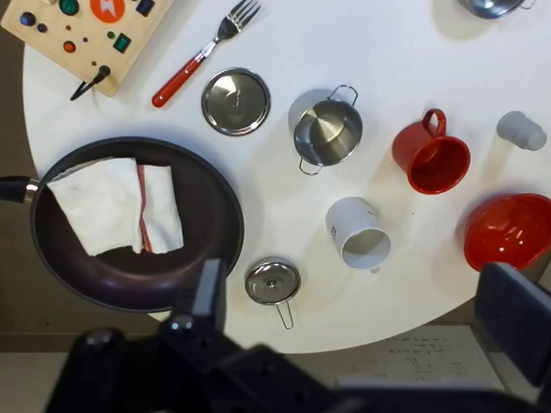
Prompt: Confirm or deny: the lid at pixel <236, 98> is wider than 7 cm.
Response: yes

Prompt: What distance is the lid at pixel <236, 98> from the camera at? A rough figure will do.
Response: 65 cm

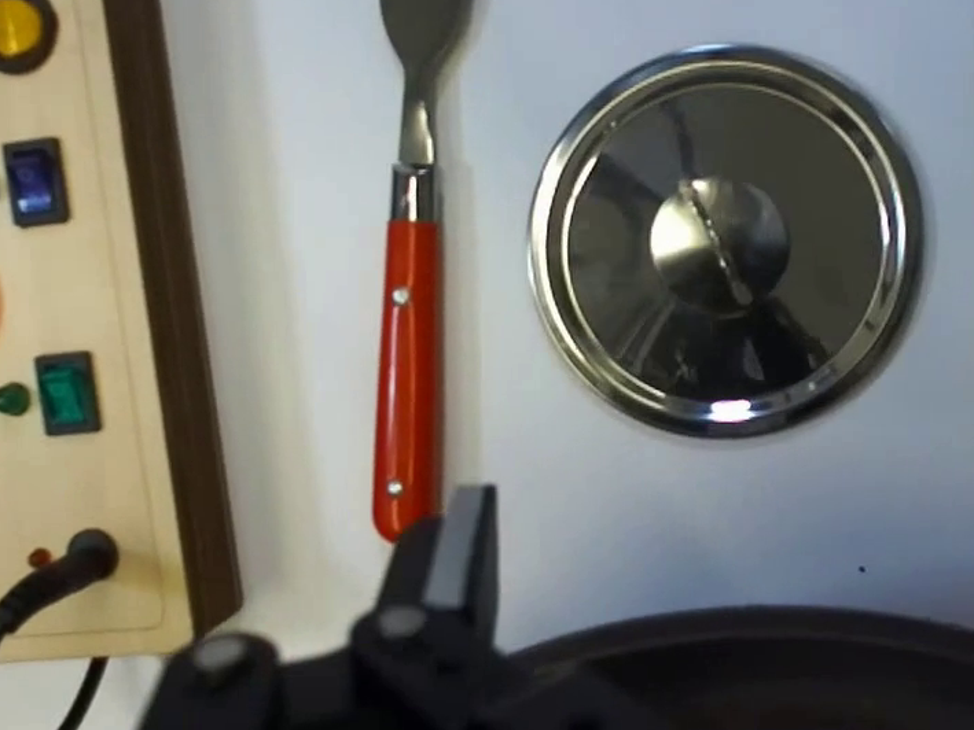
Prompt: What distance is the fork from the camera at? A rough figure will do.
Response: 27 cm

